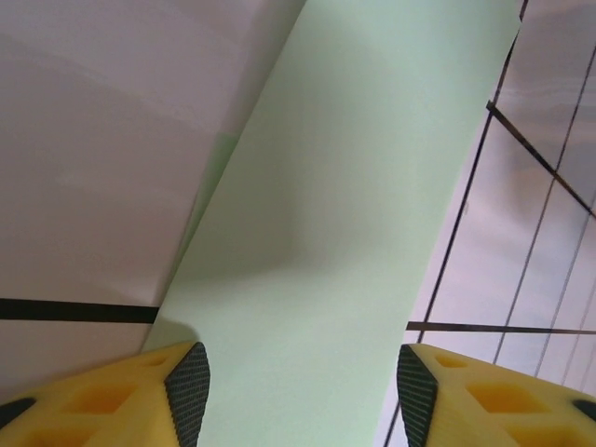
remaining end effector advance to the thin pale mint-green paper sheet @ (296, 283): 0.9in.
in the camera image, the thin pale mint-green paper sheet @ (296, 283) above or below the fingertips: Above.
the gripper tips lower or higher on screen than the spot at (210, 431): Higher.
